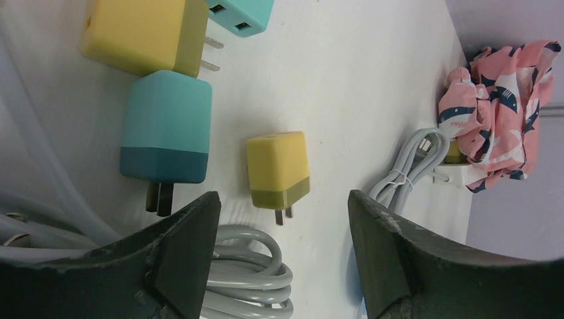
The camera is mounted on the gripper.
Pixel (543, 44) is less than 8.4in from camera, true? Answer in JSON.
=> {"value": false}
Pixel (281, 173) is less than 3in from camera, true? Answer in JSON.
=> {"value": false}
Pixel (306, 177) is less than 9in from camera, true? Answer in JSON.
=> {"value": true}
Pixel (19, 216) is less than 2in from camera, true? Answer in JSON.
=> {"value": false}
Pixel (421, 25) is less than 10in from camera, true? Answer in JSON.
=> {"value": false}
